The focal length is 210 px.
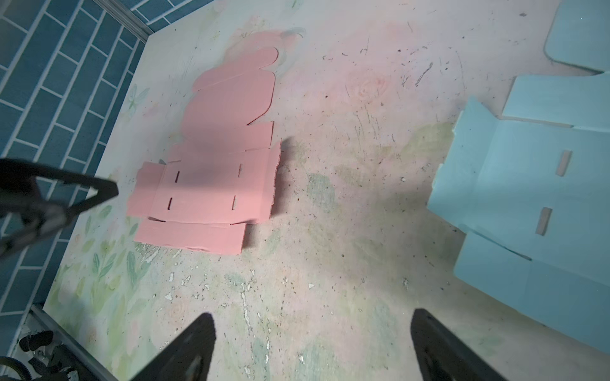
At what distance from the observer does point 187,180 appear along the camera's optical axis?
0.362 metres

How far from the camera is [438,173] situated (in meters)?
0.167

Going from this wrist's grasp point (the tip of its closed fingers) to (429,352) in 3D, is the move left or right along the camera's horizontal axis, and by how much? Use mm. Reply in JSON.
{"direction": "right", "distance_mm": 45}

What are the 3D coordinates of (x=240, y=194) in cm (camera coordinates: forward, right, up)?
(29.9, -9.7, 0.5)

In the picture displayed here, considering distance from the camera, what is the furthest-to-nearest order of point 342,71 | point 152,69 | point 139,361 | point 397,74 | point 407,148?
1. point 152,69
2. point 139,361
3. point 342,71
4. point 397,74
5. point 407,148

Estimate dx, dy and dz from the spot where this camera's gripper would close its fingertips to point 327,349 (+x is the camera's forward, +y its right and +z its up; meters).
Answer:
(0.106, 0.016, -0.080)

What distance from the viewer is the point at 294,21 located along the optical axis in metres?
0.350

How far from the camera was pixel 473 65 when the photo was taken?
21.0 cm

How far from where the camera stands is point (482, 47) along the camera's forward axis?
0.211 meters

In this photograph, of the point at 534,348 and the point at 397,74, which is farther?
the point at 397,74

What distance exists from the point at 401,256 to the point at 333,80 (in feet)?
0.719

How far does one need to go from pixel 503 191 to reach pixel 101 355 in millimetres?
571

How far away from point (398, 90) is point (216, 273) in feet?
0.997

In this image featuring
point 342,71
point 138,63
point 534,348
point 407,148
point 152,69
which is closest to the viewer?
point 534,348

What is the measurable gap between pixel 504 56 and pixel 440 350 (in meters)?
0.255

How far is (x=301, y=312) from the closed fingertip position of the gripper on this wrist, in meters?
0.138

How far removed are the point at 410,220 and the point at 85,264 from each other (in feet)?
2.024

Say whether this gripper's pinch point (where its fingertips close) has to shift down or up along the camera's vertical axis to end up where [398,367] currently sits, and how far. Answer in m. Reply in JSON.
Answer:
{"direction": "down", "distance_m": 0.076}

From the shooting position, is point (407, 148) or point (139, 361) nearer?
point (407, 148)

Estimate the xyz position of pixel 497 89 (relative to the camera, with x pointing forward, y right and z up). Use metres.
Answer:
(0.195, 0.170, 0.094)

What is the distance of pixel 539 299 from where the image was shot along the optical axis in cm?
14.9

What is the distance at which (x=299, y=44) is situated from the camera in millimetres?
330

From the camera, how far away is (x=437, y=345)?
0.243ft

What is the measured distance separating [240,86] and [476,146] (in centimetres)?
34.9

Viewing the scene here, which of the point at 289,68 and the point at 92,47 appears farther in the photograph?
the point at 92,47

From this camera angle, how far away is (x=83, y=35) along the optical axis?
554 mm

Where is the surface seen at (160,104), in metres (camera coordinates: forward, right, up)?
(0.482, -0.335, 0.198)
